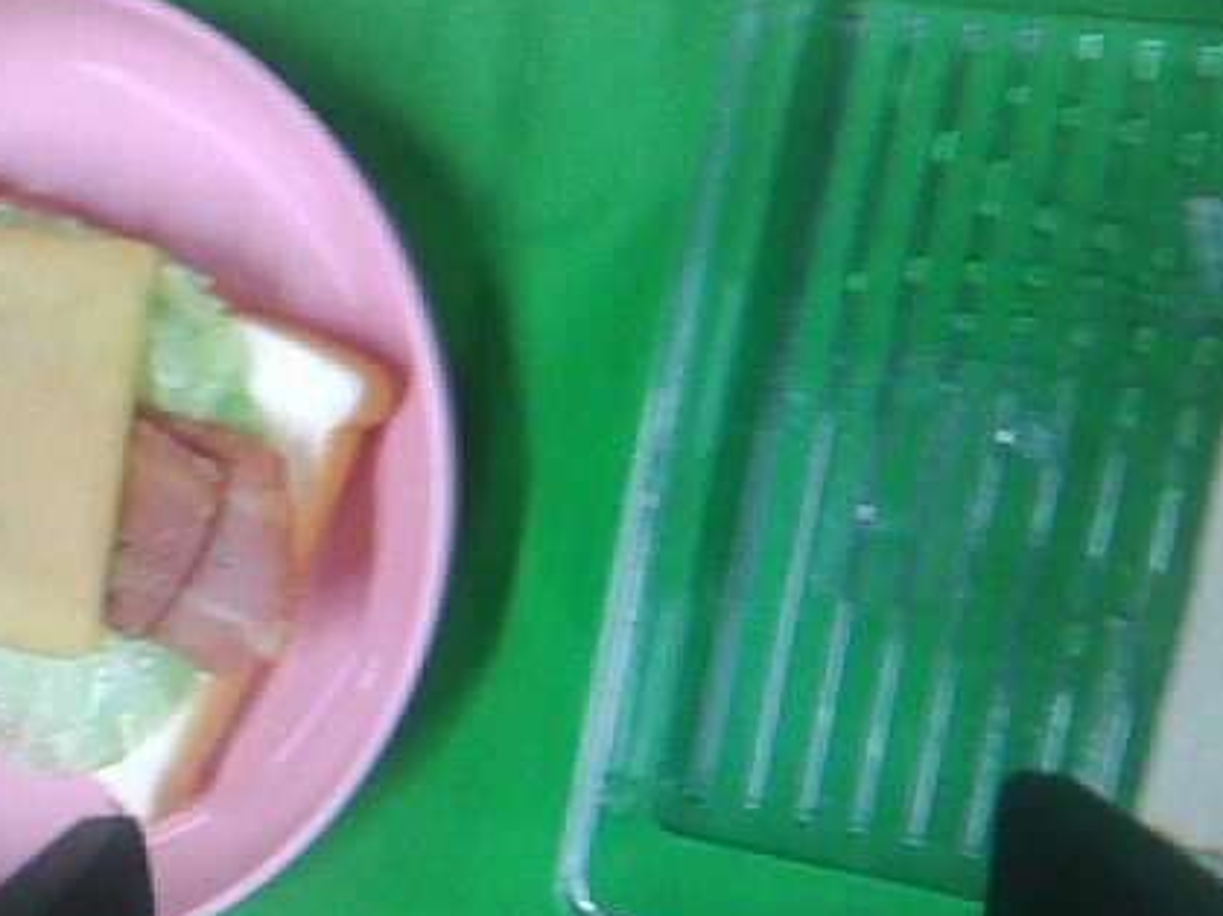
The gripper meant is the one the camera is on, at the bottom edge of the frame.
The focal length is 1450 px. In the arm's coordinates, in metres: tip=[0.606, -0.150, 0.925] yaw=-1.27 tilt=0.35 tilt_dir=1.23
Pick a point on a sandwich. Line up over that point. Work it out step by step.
Sandwich: at (59, 471)
Spot straight below the gripper: (780, 541)
Offset right in the image: about -0.144 m
Offset up in the image: about 0.013 m
Image right, in the arm's axes = (cos(yaw), sin(yaw)) = (cos(-1.27), sin(-1.27)) = (0.296, -0.955)
Image up, in the arm's axes = (-sin(yaw), cos(yaw)) = (0.955, 0.296)
Move = offset right * image right + offset up * image up = -0.144 * (0.296, -0.955) + 0.013 * (0.955, 0.296) = (-0.030, 0.141) m
Target = tip + move = (0.606, -0.150) + (-0.030, 0.141) = (0.576, -0.009) m
Length of the move = sqrt((-0.030)^2 + 0.141^2) = 0.144 m
Lined up before the move (within 0.02 m)? 0.144 >= 0.02, so no
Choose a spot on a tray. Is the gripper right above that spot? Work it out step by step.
Tray: at (1031, 121)
Spot straight below the gripper: (780, 541)
Offset right in the image: about 0.043 m
Offset up in the image: about 0.083 m
Image right, in the arm's axes = (cos(yaw), sin(yaw)) = (cos(-1.27), sin(-1.27)) = (0.296, -0.955)
Image up, in the arm's axes = (-sin(yaw), cos(yaw)) = (0.955, 0.296)
Move = offset right * image right + offset up * image up = 0.043 * (0.296, -0.955) + 0.083 * (0.955, 0.296) = (0.092, -0.016) m
Target = tip + move = (0.606, -0.150) + (0.092, -0.016) = (0.698, -0.166) m
Length of the move = sqrt(0.092^2 + (-0.016)^2) = 0.093 m
Lined up (within 0.02 m)? 0.093 >= 0.02, so no
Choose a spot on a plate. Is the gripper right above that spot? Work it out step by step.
Plate: at (65, 86)
Spot straight below the gripper: (780, 541)
Offset right in the image: about -0.158 m
Offset up in the image: about 0.093 m
Image right, in the arm's axes = (cos(yaw), sin(yaw)) = (cos(-1.27), sin(-1.27)) = (0.296, -0.955)
Image up, in the arm's axes = (-sin(yaw), cos(yaw)) = (0.955, 0.296)
Move = offset right * image right + offset up * image up = -0.158 * (0.296, -0.955) + 0.093 * (0.955, 0.296) = (0.042, 0.178) m
Target = tip + move = (0.606, -0.150) + (0.042, 0.178) = (0.648, 0.028) m
Length of the move = sqrt(0.042^2 + 0.178^2) = 0.183 m
Lined up (within 0.02 m)? 0.183 >= 0.02, so no
